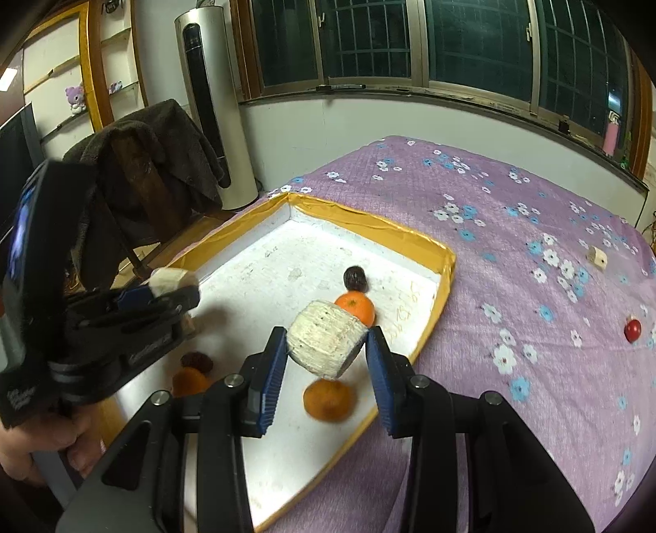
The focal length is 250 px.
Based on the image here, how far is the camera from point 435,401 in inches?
2.54

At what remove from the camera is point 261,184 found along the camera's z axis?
6.624ft

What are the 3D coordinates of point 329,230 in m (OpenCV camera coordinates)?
(0.006, -0.046, 0.287)

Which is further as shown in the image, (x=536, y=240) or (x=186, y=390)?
(x=536, y=240)

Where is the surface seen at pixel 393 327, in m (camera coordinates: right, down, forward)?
(0.055, 0.046, 0.195)

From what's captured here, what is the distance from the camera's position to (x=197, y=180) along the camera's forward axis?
2.700 ft

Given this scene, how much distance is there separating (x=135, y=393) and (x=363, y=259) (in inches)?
10.11

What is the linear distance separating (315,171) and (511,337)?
1.290ft

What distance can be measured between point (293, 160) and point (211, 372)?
1.714m

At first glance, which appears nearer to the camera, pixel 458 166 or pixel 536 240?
pixel 536 240

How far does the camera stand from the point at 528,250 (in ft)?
0.799

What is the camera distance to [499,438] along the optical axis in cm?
4.5

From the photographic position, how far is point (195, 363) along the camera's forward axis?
0.166 meters

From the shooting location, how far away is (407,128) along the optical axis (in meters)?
1.078

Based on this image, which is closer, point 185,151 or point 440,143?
point 185,151

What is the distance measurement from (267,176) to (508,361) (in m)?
2.046

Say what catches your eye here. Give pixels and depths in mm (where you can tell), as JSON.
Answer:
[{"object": "purple cloth", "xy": [512, 254], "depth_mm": 239}, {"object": "red fruit", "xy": [633, 330]}]

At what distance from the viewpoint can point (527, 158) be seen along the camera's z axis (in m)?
0.778
